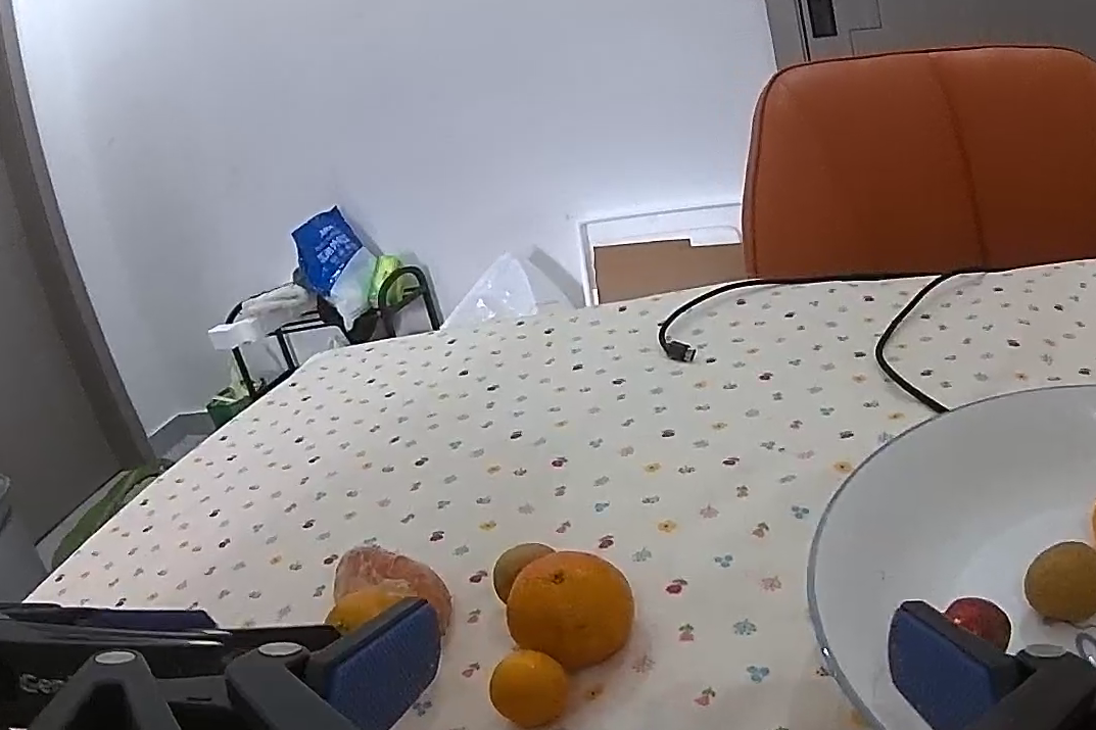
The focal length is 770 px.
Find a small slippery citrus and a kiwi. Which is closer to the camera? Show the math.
Small slippery citrus: at (570, 604), depth ~ 24.4 cm
Kiwi: at (1063, 586), depth ~ 21.2 cm
Compare the depths: 21.2 < 24.4
Closer to the camera: kiwi
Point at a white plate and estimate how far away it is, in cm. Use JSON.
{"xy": [945, 517], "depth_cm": 26.2}
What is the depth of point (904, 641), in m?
0.119
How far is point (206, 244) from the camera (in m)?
2.113
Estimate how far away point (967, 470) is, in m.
0.271
